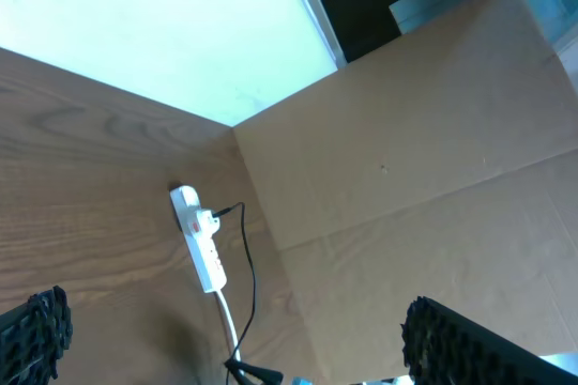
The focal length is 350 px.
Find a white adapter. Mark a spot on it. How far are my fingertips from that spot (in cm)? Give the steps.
Where the fingertips would meet: at (234, 315), depth ≈ 9.5 cm
White adapter: at (200, 225), depth ≈ 63.0 cm
Ahead = object depth - fingertip depth = 63.0 - 9.5 = 53.5 cm
Right of the fingertips ≈ -6.7 cm
Down from the fingertips ≈ 2.5 cm
Straight-line distance = sqrt(ahead^2 + right^2 + down^2) = sqrt(53.5^2 + (-6.7)^2 + 2.5^2) = 54.0 cm
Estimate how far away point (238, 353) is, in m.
0.65
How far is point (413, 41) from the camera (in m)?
0.85
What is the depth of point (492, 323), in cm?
78.8
